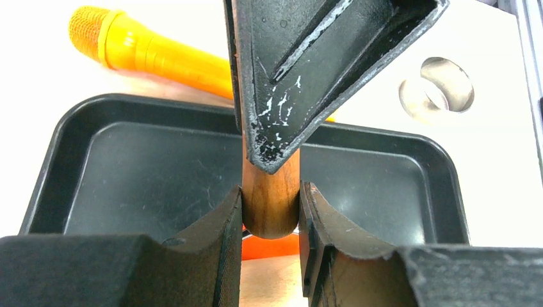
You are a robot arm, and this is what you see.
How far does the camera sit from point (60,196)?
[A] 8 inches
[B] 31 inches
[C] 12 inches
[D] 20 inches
[A]
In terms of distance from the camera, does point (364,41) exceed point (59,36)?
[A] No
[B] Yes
[A]
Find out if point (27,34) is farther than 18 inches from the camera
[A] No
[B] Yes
[A]
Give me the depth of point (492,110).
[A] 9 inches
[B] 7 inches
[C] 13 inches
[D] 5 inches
[C]
